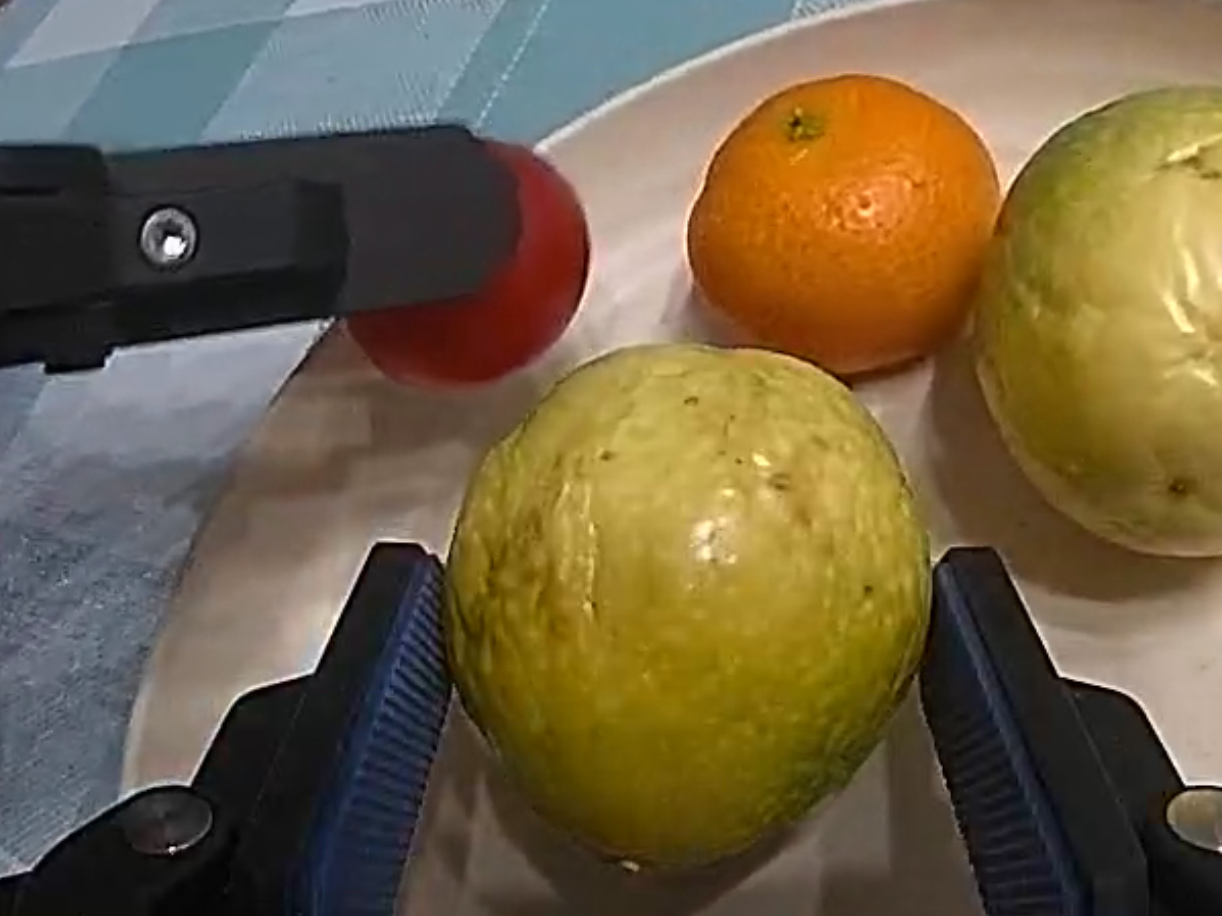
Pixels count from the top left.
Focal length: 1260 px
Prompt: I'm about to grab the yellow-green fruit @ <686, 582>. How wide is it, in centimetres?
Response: approximately 4.5 centimetres

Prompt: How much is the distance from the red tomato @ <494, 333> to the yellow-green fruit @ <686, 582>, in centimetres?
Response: approximately 5.2 centimetres

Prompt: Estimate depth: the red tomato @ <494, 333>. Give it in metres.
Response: approximately 0.145 metres

